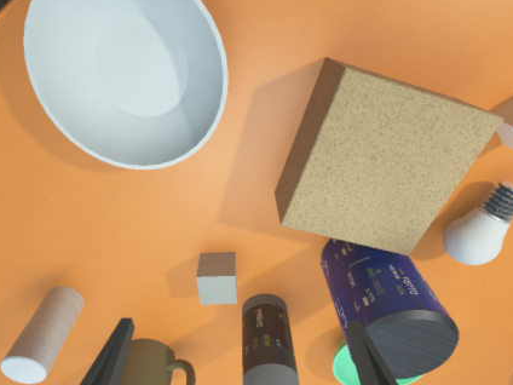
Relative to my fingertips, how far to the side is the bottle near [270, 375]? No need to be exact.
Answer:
Right: 25 millimeters
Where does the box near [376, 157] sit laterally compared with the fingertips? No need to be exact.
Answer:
Right: 88 millimeters
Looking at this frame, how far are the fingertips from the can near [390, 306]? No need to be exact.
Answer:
139 millimeters
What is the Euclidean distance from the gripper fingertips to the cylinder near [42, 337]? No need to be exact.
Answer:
252 millimeters
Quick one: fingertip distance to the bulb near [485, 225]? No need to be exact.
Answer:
247 millimeters
